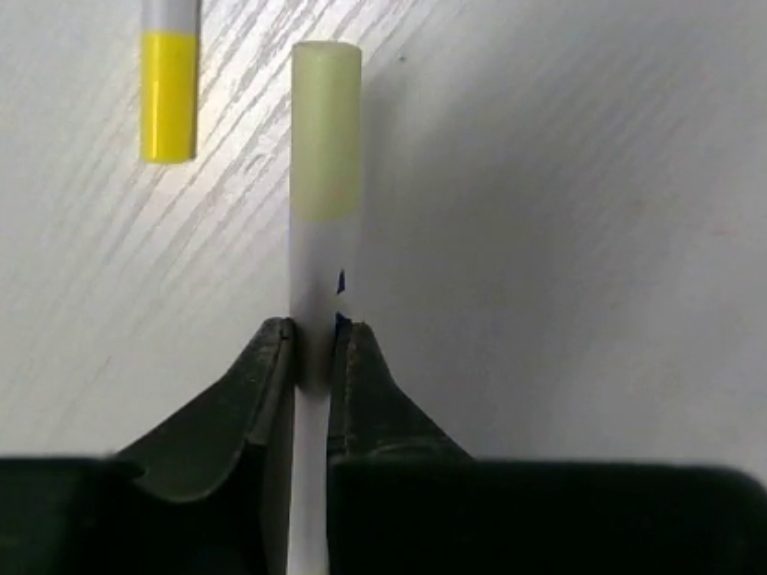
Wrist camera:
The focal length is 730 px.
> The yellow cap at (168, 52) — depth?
Approximately 16.9 centimeters
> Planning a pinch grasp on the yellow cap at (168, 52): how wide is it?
Approximately 1.3 centimeters
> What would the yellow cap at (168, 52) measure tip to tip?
Approximately 3.1 centimeters
